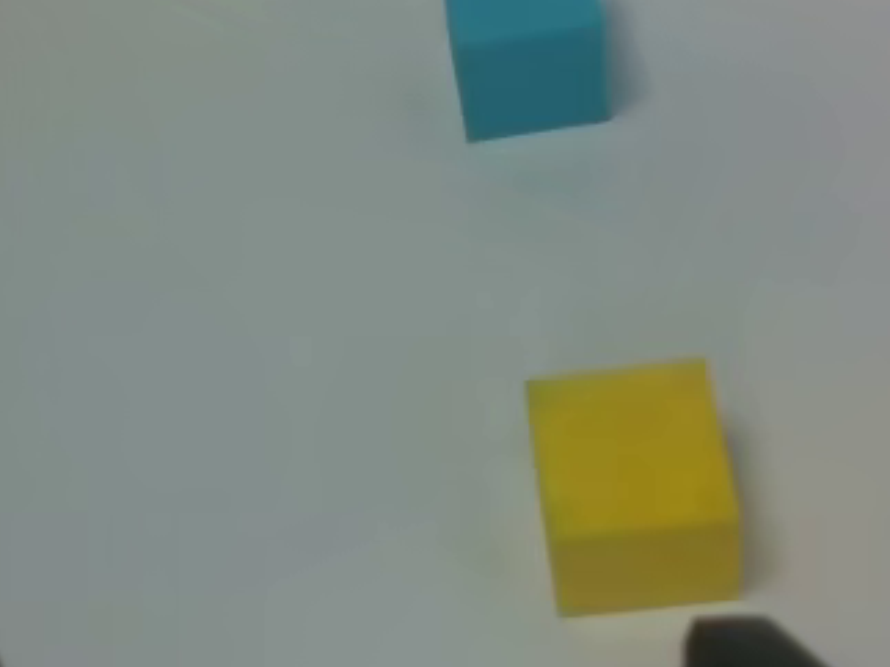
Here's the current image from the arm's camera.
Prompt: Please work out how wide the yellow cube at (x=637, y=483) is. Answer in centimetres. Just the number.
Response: 4

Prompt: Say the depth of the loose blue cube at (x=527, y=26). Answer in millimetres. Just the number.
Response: 431

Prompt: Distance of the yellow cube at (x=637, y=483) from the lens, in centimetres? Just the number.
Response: 35

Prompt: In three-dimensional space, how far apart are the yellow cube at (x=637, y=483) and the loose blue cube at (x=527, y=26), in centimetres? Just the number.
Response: 13

